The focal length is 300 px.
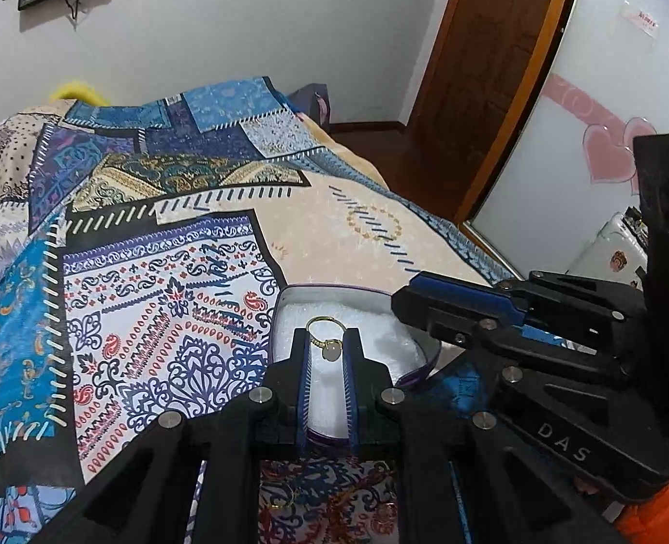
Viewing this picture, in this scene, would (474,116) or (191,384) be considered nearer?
(191,384)

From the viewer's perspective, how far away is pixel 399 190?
1530 mm

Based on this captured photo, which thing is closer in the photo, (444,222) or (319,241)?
(319,241)

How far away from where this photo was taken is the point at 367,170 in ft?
1.70

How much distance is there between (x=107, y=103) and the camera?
2.696 ft

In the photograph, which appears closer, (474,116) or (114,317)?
(114,317)

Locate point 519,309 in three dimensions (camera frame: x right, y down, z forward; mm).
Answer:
(79, 17, 109)

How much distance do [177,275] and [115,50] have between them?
1.25 m

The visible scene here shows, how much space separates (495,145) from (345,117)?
107.2 centimetres

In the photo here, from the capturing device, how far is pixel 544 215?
91.0cm

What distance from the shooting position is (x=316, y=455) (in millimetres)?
141

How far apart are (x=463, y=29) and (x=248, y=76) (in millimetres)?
1351

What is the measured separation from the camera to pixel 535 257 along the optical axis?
998 mm

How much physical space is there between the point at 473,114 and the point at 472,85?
7.55 inches

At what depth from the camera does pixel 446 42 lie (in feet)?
4.58

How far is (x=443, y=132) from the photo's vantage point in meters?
1.75

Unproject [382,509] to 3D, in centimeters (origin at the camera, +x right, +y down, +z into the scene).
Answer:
(2.6, 12.8, 12.0)

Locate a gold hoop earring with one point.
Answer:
(325,334)
